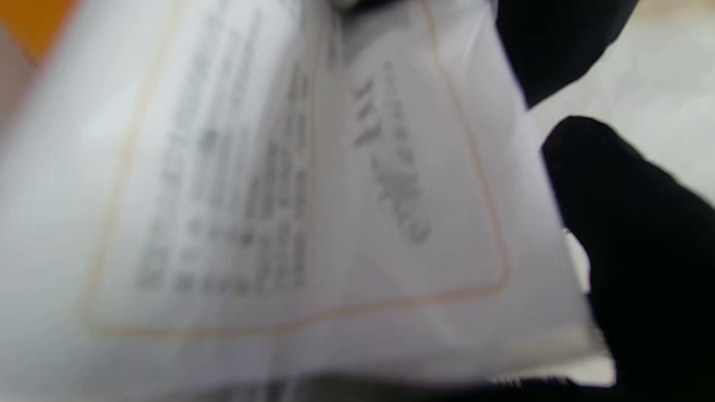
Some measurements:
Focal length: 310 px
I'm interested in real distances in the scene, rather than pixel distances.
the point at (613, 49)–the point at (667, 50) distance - 4.5 in.
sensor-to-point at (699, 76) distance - 23.4 in.
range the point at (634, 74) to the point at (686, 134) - 5.8 in.
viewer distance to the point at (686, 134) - 22.0 in.
